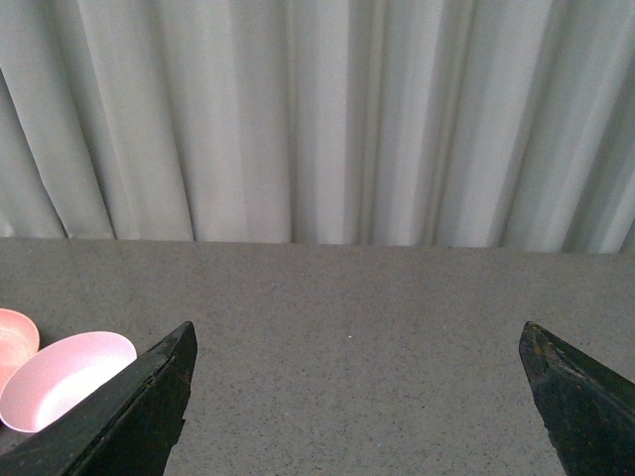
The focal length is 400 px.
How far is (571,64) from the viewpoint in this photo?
57.3cm

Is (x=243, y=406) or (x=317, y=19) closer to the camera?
(x=243, y=406)

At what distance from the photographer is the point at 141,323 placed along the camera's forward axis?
51.9 cm

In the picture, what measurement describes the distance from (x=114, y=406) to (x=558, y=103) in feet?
2.345

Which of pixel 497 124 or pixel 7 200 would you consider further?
pixel 7 200

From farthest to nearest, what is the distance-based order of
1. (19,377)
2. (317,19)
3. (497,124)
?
(497,124) → (317,19) → (19,377)

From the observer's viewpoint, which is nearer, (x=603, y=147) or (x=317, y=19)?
(x=317, y=19)

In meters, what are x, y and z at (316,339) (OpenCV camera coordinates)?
(-0.002, 0.121, 0.495)

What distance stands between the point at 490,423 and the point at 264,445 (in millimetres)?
227

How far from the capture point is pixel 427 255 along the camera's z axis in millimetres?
672

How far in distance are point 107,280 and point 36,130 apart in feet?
0.802

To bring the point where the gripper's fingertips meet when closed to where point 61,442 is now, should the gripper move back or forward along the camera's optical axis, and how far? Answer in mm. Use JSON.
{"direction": "back", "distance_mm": 39}

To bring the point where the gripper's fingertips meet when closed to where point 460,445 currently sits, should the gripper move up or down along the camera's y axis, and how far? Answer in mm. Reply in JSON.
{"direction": "down", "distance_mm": 173}

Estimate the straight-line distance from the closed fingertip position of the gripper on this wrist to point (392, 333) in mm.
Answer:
424

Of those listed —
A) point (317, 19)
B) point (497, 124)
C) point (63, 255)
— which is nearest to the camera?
point (317, 19)

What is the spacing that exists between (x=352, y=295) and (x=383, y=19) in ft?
1.291

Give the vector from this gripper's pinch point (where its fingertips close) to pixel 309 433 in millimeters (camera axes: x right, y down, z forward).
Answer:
(-17, 165, 286)

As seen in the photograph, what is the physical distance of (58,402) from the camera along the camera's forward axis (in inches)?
16.09

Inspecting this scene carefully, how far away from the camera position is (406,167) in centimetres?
64.0

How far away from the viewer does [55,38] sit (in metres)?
0.548

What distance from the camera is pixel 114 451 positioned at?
67 mm

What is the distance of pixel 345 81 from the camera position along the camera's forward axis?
1.832ft

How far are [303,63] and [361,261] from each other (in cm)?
31.6

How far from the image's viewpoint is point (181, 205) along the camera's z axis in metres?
0.675

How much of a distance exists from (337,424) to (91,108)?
0.567 metres

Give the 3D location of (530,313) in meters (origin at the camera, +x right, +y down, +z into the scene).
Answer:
(0.292, 0.098, 0.541)

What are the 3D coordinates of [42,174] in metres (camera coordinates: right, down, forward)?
(-0.439, -0.110, 0.623)
